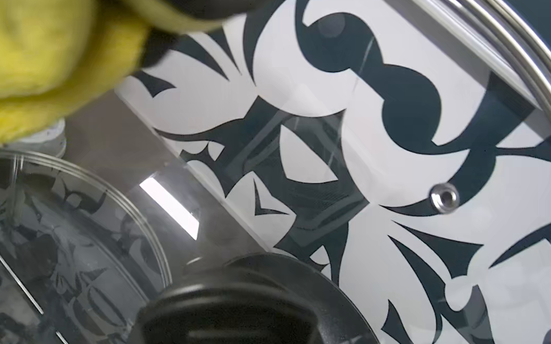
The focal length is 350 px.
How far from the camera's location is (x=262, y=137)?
1.879ft

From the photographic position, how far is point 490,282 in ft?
1.61

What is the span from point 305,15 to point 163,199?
32.4 centimetres

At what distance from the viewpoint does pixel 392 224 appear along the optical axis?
1.719 feet

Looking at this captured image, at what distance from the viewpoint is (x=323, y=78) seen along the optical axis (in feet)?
1.65

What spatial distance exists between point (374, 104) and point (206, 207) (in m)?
0.30

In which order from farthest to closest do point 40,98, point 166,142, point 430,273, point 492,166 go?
point 166,142 > point 430,273 > point 492,166 > point 40,98

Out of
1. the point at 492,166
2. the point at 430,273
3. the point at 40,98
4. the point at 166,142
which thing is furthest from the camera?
the point at 166,142

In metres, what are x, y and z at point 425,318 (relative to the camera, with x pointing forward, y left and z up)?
(0.552, -0.227, -0.212)

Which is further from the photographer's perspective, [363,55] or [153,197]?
[153,197]

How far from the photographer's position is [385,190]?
0.51m

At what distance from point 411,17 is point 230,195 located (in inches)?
14.77

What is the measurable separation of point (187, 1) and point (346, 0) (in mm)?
432

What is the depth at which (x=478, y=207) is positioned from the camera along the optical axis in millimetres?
469

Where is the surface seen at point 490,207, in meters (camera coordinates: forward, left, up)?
(0.463, -0.262, -0.044)

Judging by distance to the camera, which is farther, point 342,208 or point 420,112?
point 342,208

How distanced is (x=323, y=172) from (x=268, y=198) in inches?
4.38

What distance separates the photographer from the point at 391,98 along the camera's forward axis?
47.3 cm

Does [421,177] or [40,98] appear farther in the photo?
[421,177]

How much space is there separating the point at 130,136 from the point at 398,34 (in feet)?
1.42

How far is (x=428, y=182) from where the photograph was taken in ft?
1.59

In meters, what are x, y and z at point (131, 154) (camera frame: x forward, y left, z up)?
(0.561, 0.243, 0.026)

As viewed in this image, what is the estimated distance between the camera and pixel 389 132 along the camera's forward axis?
1.601ft
